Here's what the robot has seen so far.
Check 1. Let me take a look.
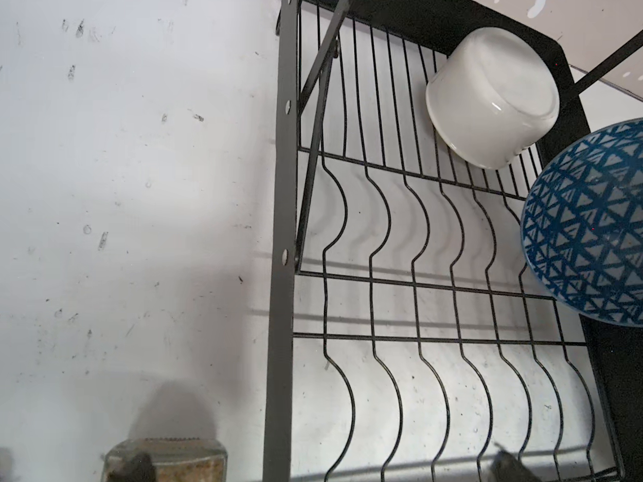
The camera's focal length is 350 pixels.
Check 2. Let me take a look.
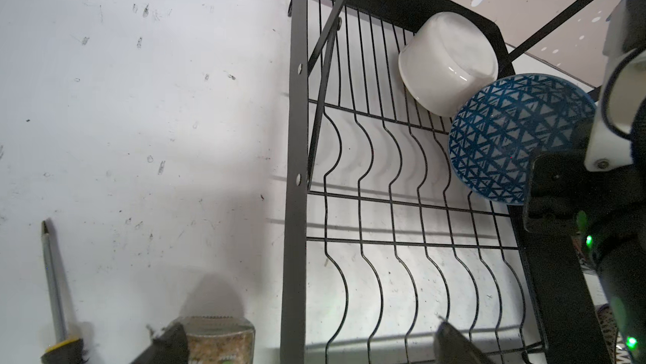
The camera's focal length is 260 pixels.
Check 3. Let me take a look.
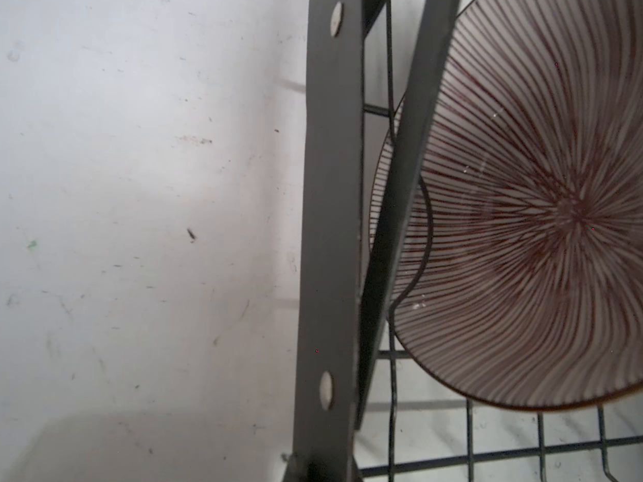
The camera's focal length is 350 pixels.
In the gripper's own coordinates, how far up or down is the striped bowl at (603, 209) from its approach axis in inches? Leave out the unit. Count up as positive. 2
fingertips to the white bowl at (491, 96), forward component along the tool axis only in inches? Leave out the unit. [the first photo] 9
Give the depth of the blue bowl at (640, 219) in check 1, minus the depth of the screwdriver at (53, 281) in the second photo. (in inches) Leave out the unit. 2
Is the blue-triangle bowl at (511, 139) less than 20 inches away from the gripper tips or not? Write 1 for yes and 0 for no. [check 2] 1
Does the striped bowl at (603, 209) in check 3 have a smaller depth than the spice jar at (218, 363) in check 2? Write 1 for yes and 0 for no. 1
